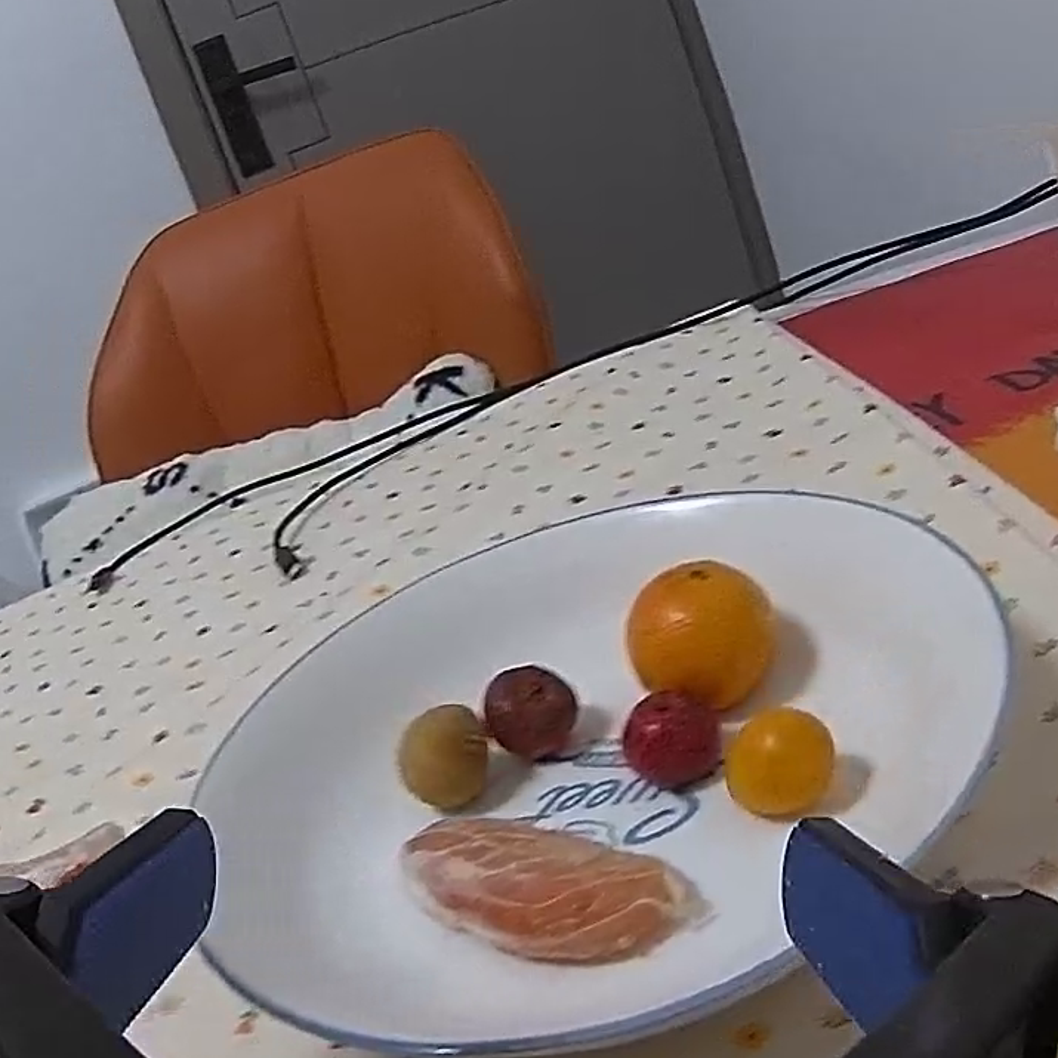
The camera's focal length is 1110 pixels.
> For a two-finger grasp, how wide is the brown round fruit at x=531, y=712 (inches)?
1.0 in
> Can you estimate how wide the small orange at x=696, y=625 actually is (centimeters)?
3.8 cm
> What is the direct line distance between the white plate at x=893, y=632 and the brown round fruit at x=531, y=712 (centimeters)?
9.7 cm
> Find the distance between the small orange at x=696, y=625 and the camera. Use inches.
11.0 in
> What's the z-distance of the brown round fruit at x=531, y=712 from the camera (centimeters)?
29.4 cm
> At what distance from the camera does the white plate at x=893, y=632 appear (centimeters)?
26.6 cm
